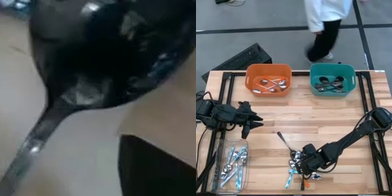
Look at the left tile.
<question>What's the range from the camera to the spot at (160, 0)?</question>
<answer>93 mm</answer>
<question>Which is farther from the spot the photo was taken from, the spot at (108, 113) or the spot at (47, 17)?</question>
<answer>the spot at (108, 113)</answer>
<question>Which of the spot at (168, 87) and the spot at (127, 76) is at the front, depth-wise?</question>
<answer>the spot at (127, 76)</answer>
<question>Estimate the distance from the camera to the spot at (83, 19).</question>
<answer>94 mm</answer>
